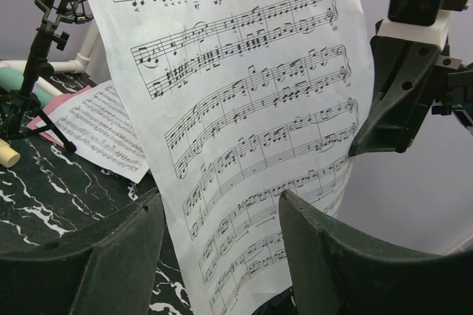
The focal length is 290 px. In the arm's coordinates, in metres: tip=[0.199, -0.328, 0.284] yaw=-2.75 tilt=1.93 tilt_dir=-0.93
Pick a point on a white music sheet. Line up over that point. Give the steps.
White music sheet: pixel (242, 75)
Where the gripper would land: (183, 244)
Gap right in the image: about -0.016 m (as if seen from straight overhead; perspective puts the point's pixel right of the landing spot)
Gap up in the image: about 0.065 m
Image right, in the arm's axes = (cos(yaw), sin(yaw)) = (cos(-2.75), sin(-2.75)) = (-0.924, -0.382)
Image up, in the arm's axes = (-sin(yaw), cos(yaw)) = (0.382, -0.924)
Move = gap right * image right + gap up * image up = -0.016 * (-0.924, -0.382) + 0.065 * (0.382, -0.924) = (0.040, -0.054) m
Target = tip + move = (0.199, -0.328) + (0.040, -0.054) = (0.239, -0.382) m
Length of the move = sqrt(0.040^2 + (-0.054)^2) = 0.067 m
Lined up before the move (within 0.02 m)? 0.067 >= 0.02, so no
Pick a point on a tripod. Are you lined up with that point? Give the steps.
Tripod: pixel (22, 99)
Where the gripper would land: (183, 244)
Gap right in the image: about -0.234 m
Gap up in the image: about 0.277 m
Image right, in the arm's axes = (cos(yaw), sin(yaw)) = (cos(-2.75), sin(-2.75)) = (-0.924, -0.382)
Image up, in the arm's axes = (-sin(yaw), cos(yaw)) = (0.382, -0.924)
Move = gap right * image right + gap up * image up = -0.234 * (-0.924, -0.382) + 0.277 * (0.382, -0.924) = (0.322, -0.167) m
Target = tip + move = (0.199, -0.328) + (0.322, -0.167) = (0.521, -0.495) m
Length of the move = sqrt(0.322^2 + (-0.167)^2) = 0.363 m
Lined up (within 0.02 m)? 0.363 >= 0.02, so no
